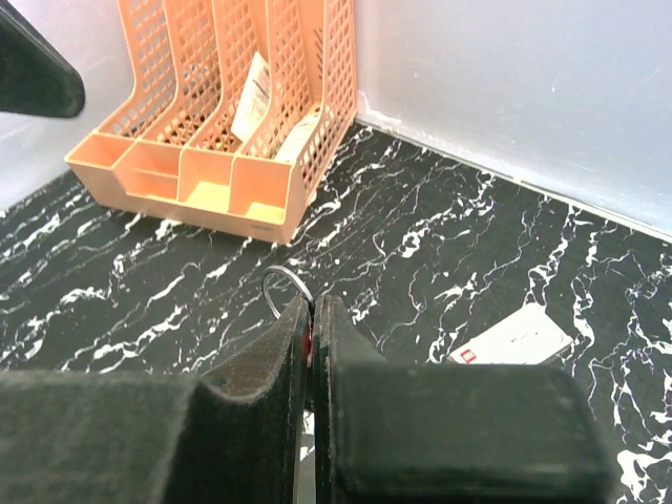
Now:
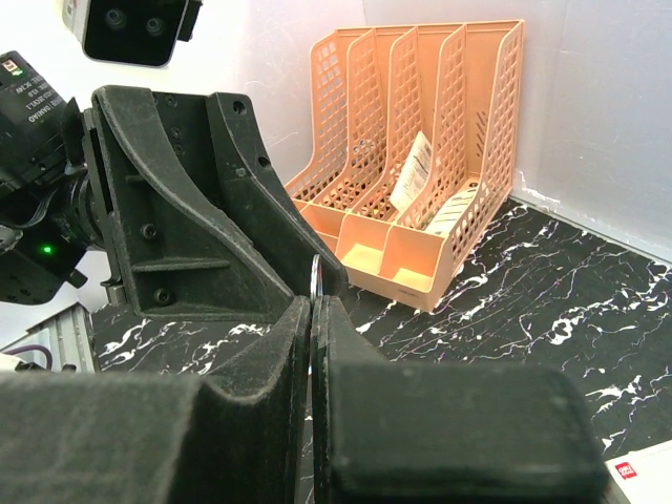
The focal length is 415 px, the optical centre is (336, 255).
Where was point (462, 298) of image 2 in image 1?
[318, 226]
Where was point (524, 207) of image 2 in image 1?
[369, 129]
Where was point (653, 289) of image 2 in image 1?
[482, 195]
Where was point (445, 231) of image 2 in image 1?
[293, 158]
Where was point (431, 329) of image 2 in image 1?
[289, 261]
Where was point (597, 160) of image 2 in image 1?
[430, 76]
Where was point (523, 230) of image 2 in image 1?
[370, 152]
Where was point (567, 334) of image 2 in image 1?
[415, 246]
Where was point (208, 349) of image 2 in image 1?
[35, 325]
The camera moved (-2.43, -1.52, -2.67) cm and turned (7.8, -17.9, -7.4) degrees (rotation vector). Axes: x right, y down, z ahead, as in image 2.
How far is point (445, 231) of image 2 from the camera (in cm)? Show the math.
Same point in image 1: (293, 158)
Lens distortion: small
Without the rotation = (293, 158) rotated by (-7.8, 17.9, 7.4) degrees = (433, 219)
Shift in x = 433 - 445 = -12 px
Pixels from centre = 433 - 336 = 97 px
Depth = (focal length * move right - pixels from centre * move ahead) / shift = (415 * (-2.43) - 97 * (-2.67)) / (-12) = (-1008.45 - (-258.99)) / (-12) = -749.46 / (-12) = 62.5 cm
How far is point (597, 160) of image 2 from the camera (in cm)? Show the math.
Same point in image 1: (430, 76)
Lens distortion: small
Without the rotation = (430, 76) rotated by (-7.8, 17.9, 7.4) degrees = (595, 144)
Shift in y = 144 - 160 = -16 px
Pixels from centre = 144 - 255 = -111 px
Depth = (focal length * move down - pixels from centre * move ahead) / shift = (415 * (-1.52) - (-111) * (-2.67)) / (-16) = (-630.8 - 296.37) / (-16) = -927.17 / (-16) = 57.9 cm
